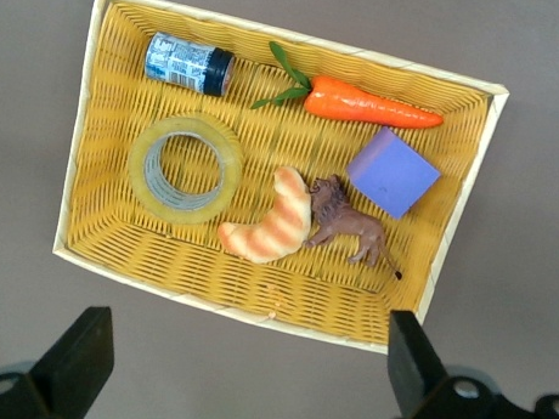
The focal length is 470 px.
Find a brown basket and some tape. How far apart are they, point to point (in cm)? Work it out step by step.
Brown basket: pixel (309, 294), depth ≈ 51.5 cm
Tape: pixel (174, 205), depth ≈ 48.8 cm
Offset in the image plane ≈ 17.3 cm
Depth offset = 51.5 − 48.8 = 2.7 cm
Total distance = √(offset in the image plane² + depth offset²) = √(17.3² + 2.7²) = 17.5 cm
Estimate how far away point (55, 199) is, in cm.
54.0
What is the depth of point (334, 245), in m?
0.52
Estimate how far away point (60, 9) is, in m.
0.50
